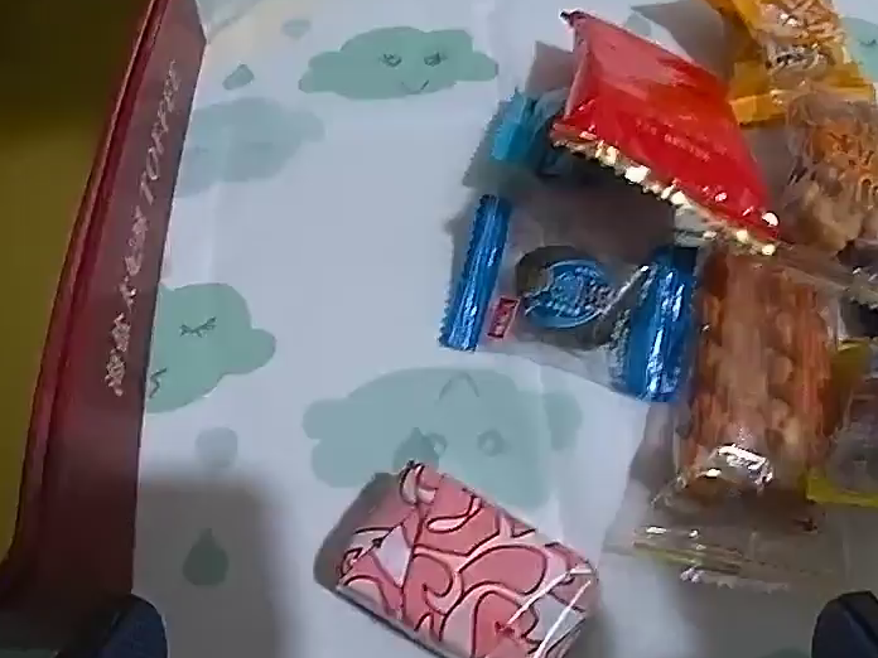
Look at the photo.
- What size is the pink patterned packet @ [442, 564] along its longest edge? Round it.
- Roughly 0.05 m at its longest.
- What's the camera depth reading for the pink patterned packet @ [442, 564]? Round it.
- Around 0.15 m.
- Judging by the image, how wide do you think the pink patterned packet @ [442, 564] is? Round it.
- It's about 0.03 m across.
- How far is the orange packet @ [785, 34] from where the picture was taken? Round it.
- Maybe 0.24 m.
